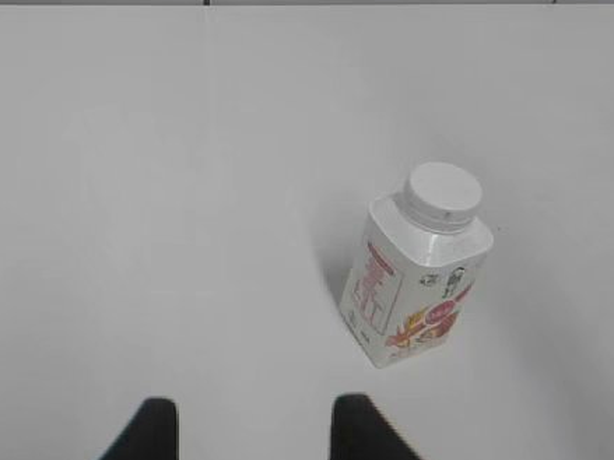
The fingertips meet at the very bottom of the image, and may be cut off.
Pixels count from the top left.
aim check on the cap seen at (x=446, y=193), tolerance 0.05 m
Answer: no
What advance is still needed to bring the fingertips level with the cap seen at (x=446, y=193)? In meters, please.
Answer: Roughly 0.238 m ahead of the tips.
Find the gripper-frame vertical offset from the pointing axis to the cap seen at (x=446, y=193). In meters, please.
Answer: You'd move 0.025 m down.
